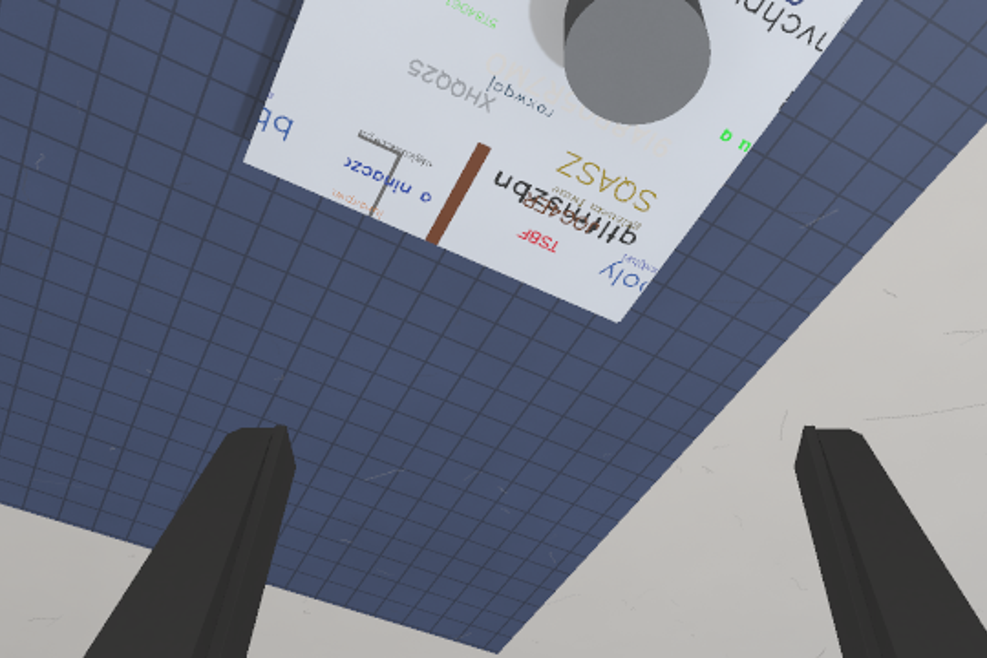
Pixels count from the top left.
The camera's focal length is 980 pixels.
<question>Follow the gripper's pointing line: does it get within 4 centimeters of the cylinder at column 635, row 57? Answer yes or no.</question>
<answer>yes</answer>
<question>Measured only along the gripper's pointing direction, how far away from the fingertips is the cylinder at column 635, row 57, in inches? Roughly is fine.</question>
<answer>Still 6 inches.</answer>
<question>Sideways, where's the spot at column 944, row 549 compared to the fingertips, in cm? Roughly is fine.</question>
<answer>Best guess: 17 centimeters to the right.</answer>
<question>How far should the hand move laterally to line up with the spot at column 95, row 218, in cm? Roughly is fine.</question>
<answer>15 centimeters to the left, approximately.</answer>
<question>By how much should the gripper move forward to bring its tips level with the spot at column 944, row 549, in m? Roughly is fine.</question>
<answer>The spot at column 944, row 549 is 0.19 meters ahead.</answer>
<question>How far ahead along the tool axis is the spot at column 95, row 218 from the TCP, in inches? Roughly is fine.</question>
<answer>7 inches from the fingertips.</answer>
